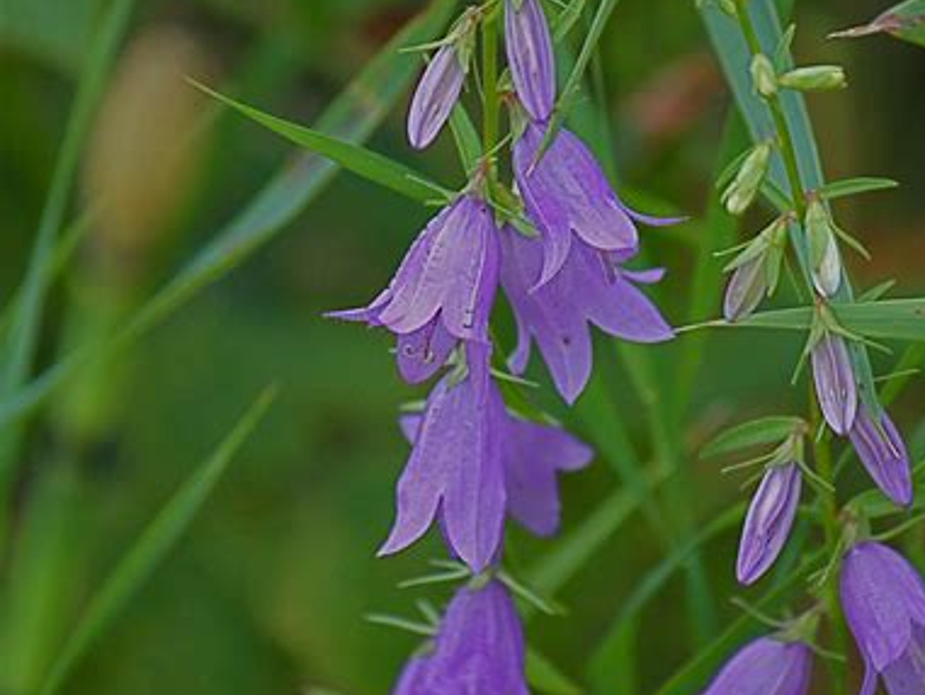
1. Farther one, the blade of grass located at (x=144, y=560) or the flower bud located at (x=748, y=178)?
The blade of grass.
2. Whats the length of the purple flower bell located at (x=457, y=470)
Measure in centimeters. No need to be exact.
3 centimetres.
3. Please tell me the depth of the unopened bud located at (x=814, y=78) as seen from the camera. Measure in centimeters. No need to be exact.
42 centimetres.
